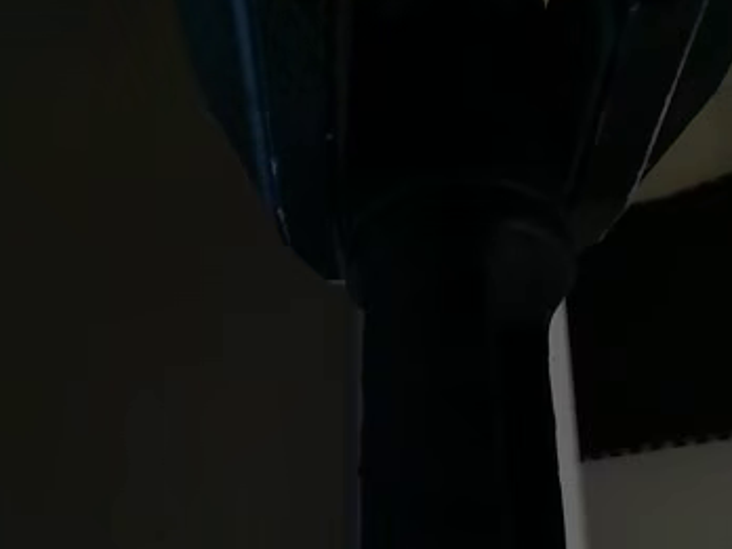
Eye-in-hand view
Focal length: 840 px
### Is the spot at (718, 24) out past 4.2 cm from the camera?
Yes.

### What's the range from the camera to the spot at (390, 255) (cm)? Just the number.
7.4

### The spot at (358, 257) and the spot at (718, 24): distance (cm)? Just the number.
3.6

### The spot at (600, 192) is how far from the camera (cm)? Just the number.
8.7

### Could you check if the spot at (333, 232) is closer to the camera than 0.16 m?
Yes.

